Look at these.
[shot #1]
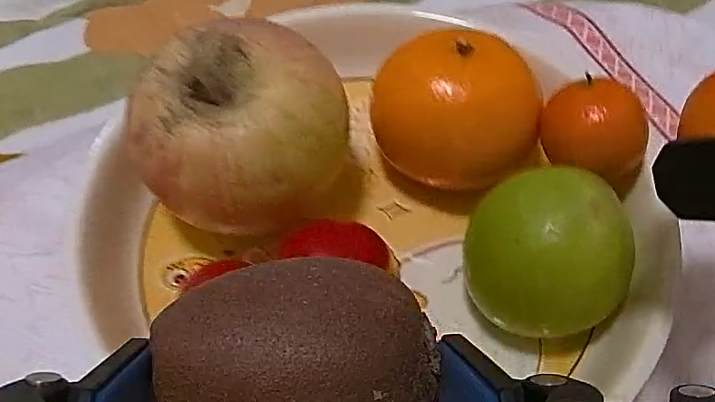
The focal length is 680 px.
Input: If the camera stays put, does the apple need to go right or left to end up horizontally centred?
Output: right
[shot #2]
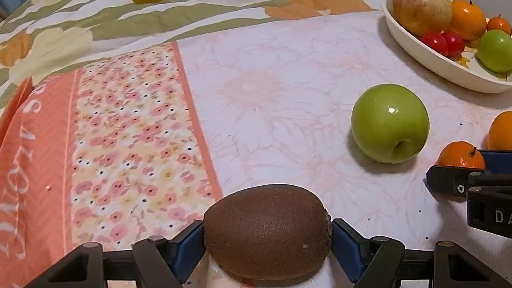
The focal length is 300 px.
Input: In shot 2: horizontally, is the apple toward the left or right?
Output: right
